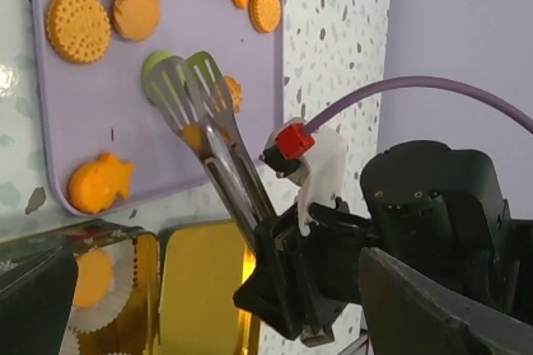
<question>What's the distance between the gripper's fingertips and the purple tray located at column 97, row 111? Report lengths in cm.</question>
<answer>24.9</answer>
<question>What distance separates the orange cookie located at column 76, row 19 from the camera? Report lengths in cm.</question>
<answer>33.1</answer>
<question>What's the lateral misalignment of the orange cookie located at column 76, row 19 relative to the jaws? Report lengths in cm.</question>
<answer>10.1 to the left</answer>
